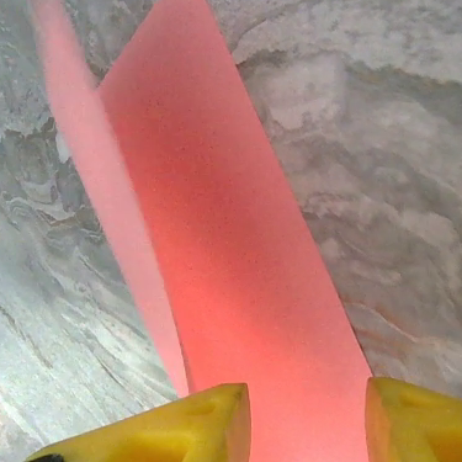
<question>So if I just push forward from here, do I pass within 0.01 m of the long pink strip seen at <261, 322>? Answer yes or no.</question>
<answer>No.</answer>
<question>Given the gripper's current pointing direction, how far ahead of the fingertips is the long pink strip seen at <261, 322> (m)? Number only.</question>
<answer>0.049</answer>
